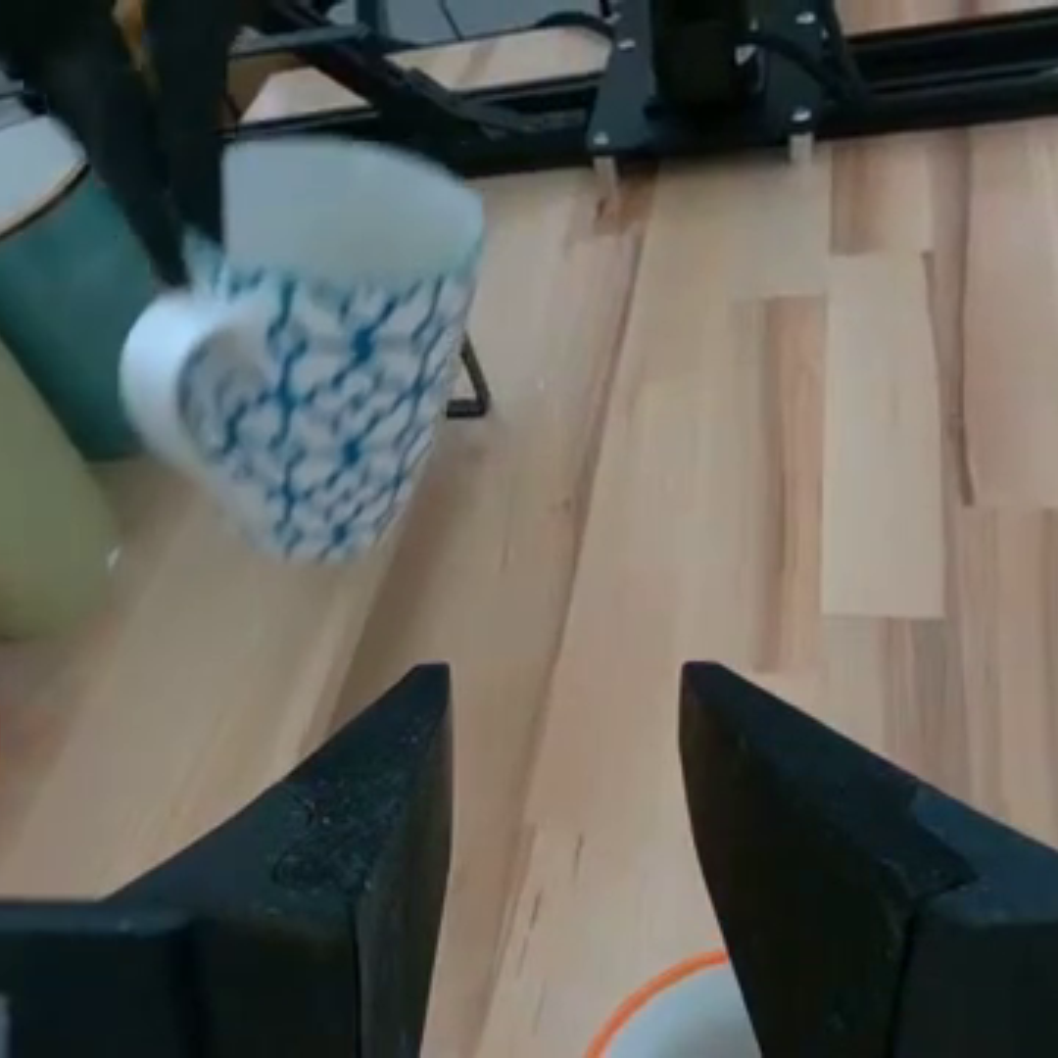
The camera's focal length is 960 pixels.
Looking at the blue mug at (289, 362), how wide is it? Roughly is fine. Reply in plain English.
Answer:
Measured across, the blue mug at (289, 362) comes to 8 cm.
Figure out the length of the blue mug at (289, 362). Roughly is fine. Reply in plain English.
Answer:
Judging from the image, the blue mug at (289, 362) is about 11 cm long.
